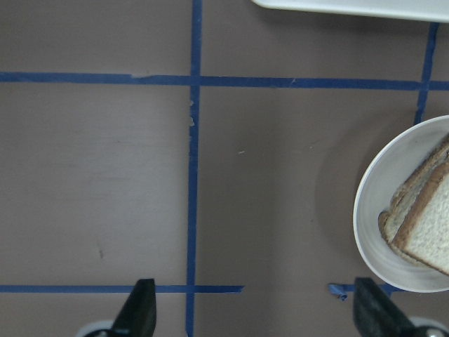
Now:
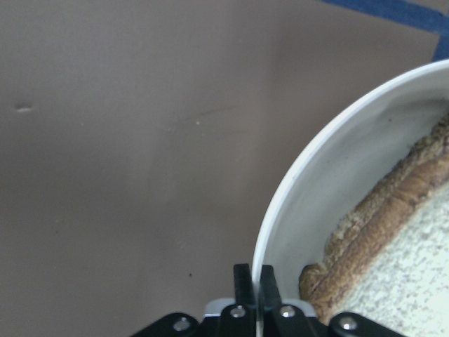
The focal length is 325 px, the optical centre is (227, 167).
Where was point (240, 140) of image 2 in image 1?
[334, 138]
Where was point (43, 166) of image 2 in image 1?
[236, 165]
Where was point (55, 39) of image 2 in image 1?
[240, 104]
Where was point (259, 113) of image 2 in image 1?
[343, 122]
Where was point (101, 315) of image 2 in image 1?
[266, 244]
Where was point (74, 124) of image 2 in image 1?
[249, 143]
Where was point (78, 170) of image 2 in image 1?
[253, 166]
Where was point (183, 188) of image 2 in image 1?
[305, 169]
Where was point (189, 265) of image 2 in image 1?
[312, 212]
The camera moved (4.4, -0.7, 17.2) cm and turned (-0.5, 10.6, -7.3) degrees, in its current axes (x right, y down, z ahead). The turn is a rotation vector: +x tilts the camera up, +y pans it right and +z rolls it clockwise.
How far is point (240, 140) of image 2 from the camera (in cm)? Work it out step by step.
Same point in image 1: (334, 138)
Lens distortion: small
Corrected for the turn = (334, 138) rotated by (0.5, -10.6, 7.3) degrees = (274, 146)
Disparity in x = 274 - 240 = 34 px
Pixels from centre = 274 - 227 = 47 px
Depth = (focal length * move right - pixels from centre * move ahead) / disparity = (325 * 4.4 - 47 * 17.2) / 34 = (1430 - 808.4) / 34 = 621.6 / 34 = 18.3 cm
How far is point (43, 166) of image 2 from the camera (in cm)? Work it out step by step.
Same point in image 1: (236, 165)
Lens distortion: small
Corrected for the turn = (236, 165) rotated by (0.5, -10.6, 7.3) degrees = (176, 159)
Disparity in x = 176 - 43 = 133 px
Pixels from centre = 176 - 227 = -51 px
Depth = (focal length * move right - pixels from centre * move ahead) / disparity = (325 * 4.4 - (-51) * 17.2) / 133 = (1430 - (-877.2)) / 133 = 2307.2 / 133 = 17.3 cm
